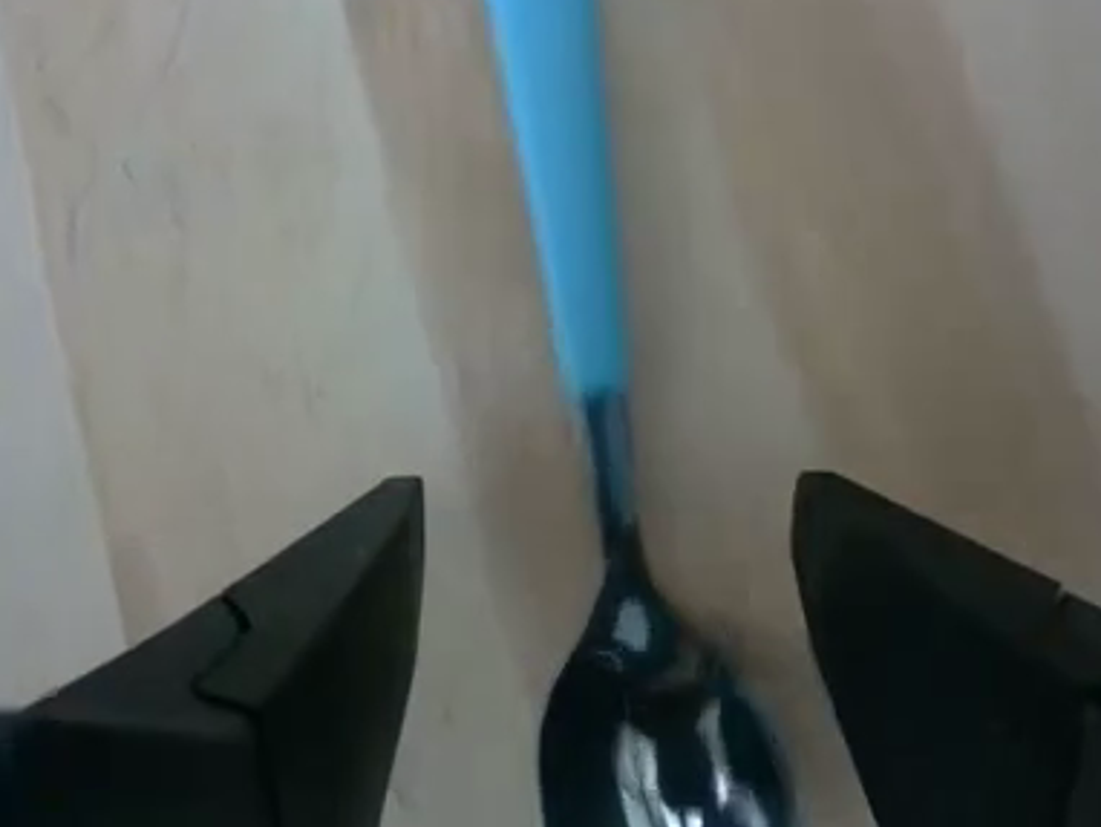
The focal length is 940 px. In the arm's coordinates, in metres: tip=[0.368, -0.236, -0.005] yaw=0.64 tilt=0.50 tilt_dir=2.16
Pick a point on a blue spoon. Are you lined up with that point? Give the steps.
Blue spoon: pixel (664, 744)
Where the gripper would land: (608, 511)
Gap right in the picture ≈ 0.006 m
Gap up in the picture ≈ -0.027 m
Picture right, in the arm's axes = (cos(yaw), sin(yaw)) = (cos(0.64), sin(0.64)) = (0.802, 0.597)
Picture up, in the arm's axes = (-sin(yaw), cos(yaw)) = (-0.597, 0.802)
Move = gap right · picture right + gap up · picture up = 0.006 · (0.802, 0.597) + (-0.027) · (-0.597, 0.802) = (0.021, -0.018) m
Target = tip + move = (0.368, -0.236) + (0.021, -0.018) = (0.389, -0.254) m
Distance to move = √(0.021² + (-0.018)²) = 0.028 m
Lined up (within 0.02 m)? 0.028 ≥ 0.02, so no
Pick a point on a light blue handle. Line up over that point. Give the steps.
Light blue handle: pixel (534, 110)
Where the gripper would land: (608, 511)
Gap right in the picture ≈ -0.009 m
Gap up in the picture ≈ 0.049 m
Picture right, in the arm's axes = (cos(yaw), sin(yaw)) = (cos(0.64), sin(0.64)) = (0.802, 0.597)
Picture up, in the arm's axes = (-sin(yaw), cos(yaw)) = (-0.597, 0.802)
Move = gap right · picture right + gap up · picture up = -0.009 · (0.802, 0.597) + 0.049 · (-0.597, 0.802) = (-0.036, 0.034) m
Target = tip + move = (0.368, -0.236) + (-0.036, 0.034) = (0.332, -0.202) m
Distance to move = √((-0.036)² + 0.034²) = 0.050 m
Lined up to begin with (within 0.02 m)? 0.050 ≥ 0.02, so no
